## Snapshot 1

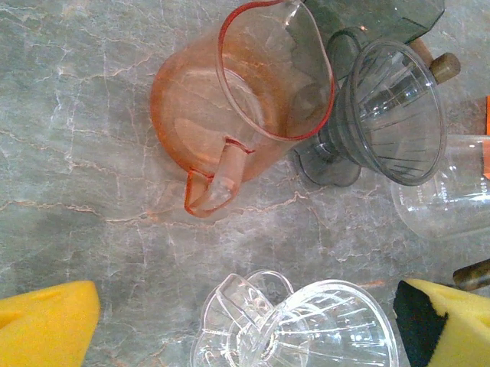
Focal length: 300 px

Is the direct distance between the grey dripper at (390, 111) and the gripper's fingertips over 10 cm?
Yes.
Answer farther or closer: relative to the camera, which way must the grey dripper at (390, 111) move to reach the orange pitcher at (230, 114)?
Closer.
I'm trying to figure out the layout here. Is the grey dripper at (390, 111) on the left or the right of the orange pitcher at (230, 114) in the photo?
Right.
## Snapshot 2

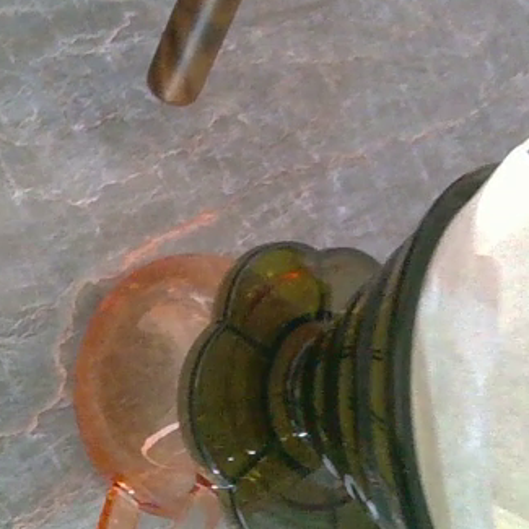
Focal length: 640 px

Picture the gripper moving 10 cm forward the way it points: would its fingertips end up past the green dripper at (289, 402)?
Yes.
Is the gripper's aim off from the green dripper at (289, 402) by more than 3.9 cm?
Yes.
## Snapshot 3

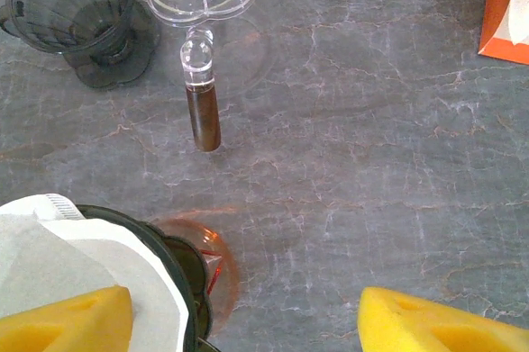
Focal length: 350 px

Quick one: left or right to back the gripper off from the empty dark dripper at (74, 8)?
Right.
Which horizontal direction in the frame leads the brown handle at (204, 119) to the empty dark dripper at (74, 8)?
Left.
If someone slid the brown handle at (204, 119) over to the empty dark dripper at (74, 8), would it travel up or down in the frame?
Up.
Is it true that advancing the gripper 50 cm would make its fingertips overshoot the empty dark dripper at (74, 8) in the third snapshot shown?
Yes.
